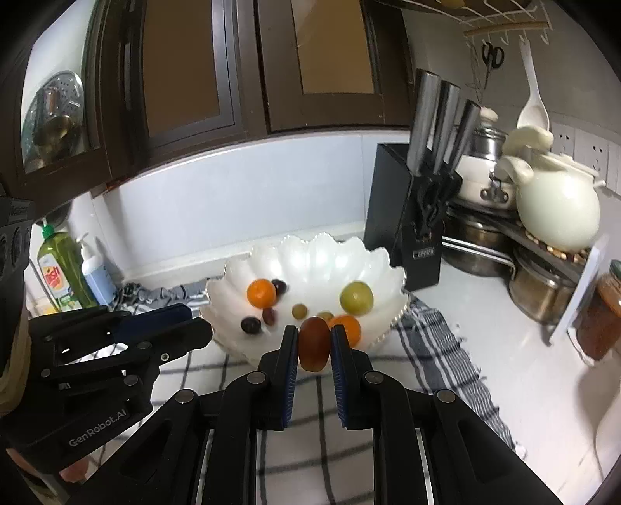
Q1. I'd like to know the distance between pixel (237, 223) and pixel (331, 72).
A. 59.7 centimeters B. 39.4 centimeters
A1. B.

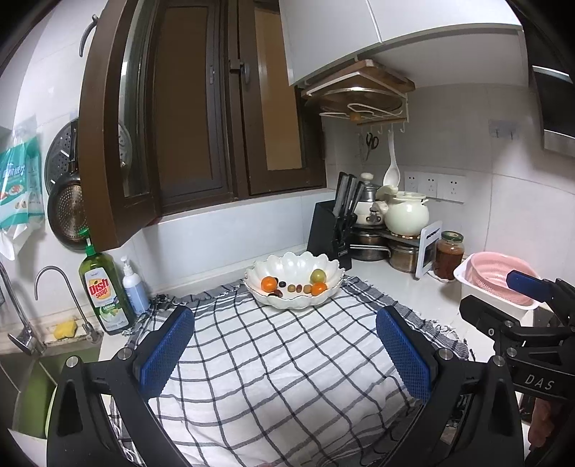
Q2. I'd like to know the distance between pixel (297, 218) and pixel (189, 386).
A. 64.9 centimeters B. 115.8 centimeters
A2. A.

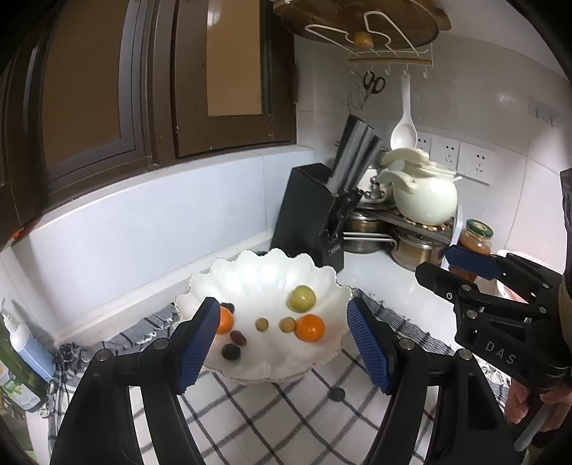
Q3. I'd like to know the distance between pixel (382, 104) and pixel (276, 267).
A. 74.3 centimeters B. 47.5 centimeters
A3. B.

